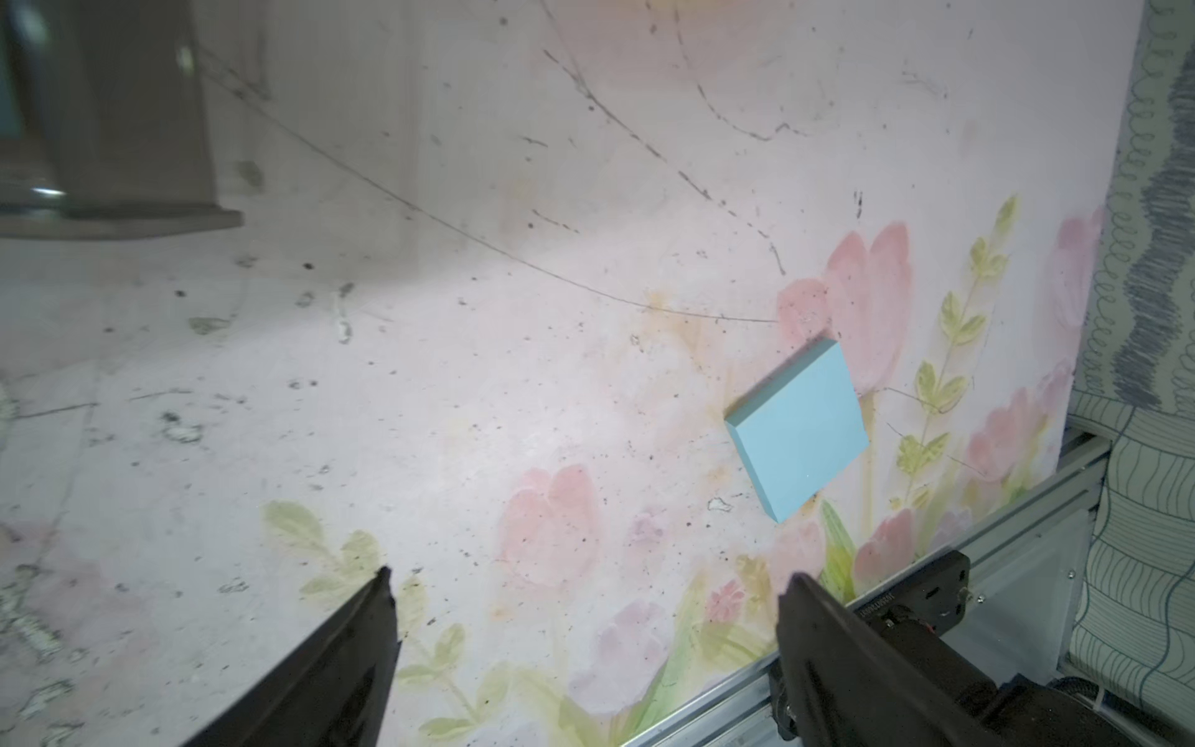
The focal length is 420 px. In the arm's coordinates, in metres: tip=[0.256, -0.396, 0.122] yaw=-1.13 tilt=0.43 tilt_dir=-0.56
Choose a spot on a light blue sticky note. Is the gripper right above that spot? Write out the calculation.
Light blue sticky note: at (798, 434)
Where the gripper would land: (506, 427)
Error right in the picture ≈ 0.166 m
Error up in the picture ≈ -0.024 m
Picture right, in the arm's axes = (cos(yaw), sin(yaw)) = (cos(-1.13), sin(-1.13)) = (0.427, -0.904)
Picture up, in the arm's axes = (-sin(yaw), cos(yaw)) = (0.904, 0.427)
Move = error right * picture right + error up * picture up = 0.166 * (0.427, -0.904) + (-0.024) * (0.904, 0.427) = (0.049, -0.160) m
Goal = tip + move = (0.256, -0.396) + (0.049, -0.160) = (0.305, -0.556) m
Distance to move = sqrt(0.049^2 + (-0.160)^2) = 0.167 m
Lined up (within 0.02 m)? 0.167 >= 0.02, so no
